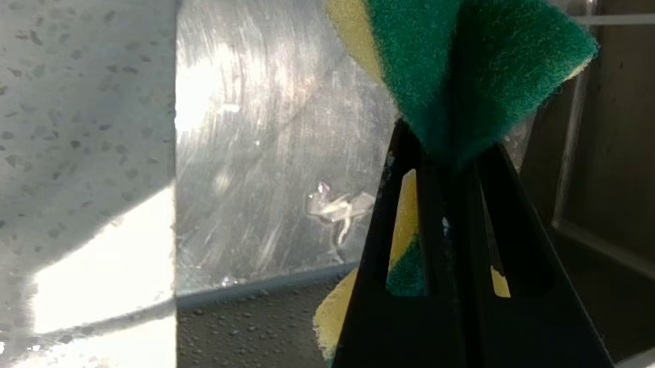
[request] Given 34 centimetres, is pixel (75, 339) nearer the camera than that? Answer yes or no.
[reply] yes
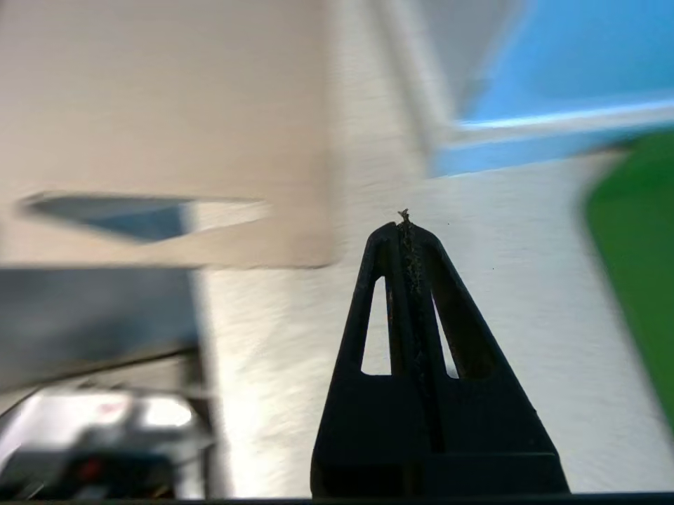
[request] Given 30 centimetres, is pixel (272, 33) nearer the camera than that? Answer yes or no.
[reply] no
